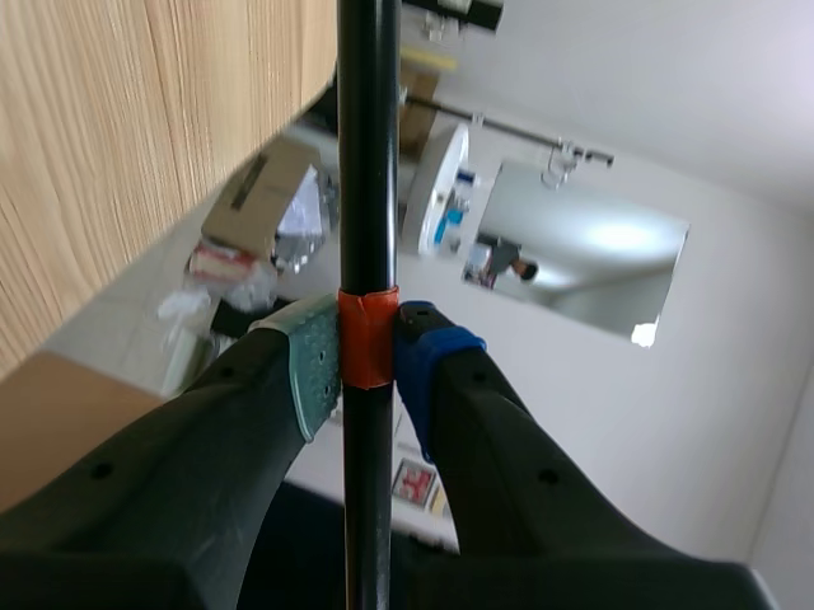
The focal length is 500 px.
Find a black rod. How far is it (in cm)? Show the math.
Position in the image: (366, 153)
Opposite edges: (338, 305), (396, 305)
Span in pixels = 396 − 338 = 58 px
Actual span ≈ 1.3 cm
Depth = focal length × actual span / span in pixels = 500 × 1.3 / 58 = 11.2 cm
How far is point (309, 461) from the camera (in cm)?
230.3
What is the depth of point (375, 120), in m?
0.103
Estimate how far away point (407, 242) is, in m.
2.101
